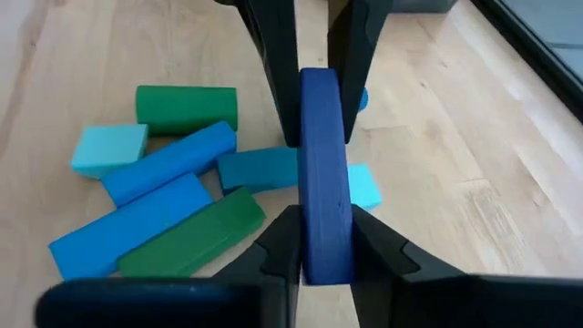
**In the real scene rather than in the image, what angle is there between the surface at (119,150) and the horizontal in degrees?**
Roughly 5 deg.

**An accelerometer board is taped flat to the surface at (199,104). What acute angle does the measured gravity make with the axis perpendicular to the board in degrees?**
Roughly 16 deg.

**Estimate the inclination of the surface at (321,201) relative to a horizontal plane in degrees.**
Roughly 13 deg.

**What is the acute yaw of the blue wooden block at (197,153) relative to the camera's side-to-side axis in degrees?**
Roughly 39 deg.

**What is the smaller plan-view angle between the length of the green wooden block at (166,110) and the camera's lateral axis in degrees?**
Roughly 9 deg.

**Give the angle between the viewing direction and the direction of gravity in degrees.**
Roughly 34 deg.

